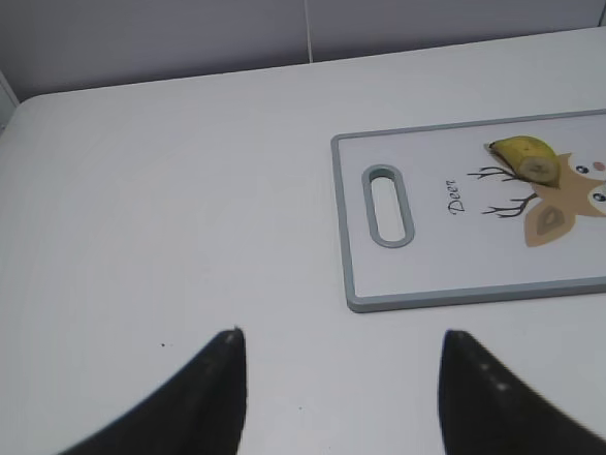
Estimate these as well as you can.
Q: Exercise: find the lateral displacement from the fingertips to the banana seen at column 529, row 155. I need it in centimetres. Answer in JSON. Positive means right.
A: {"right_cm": 18.0}
